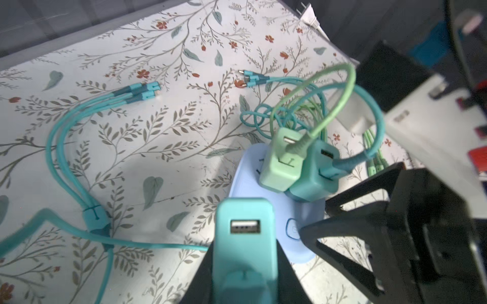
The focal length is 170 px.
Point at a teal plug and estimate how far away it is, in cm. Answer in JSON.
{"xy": [244, 273], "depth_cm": 6.5}
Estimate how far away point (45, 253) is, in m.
0.141
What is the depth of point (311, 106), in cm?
26.2
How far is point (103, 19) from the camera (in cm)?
26.2
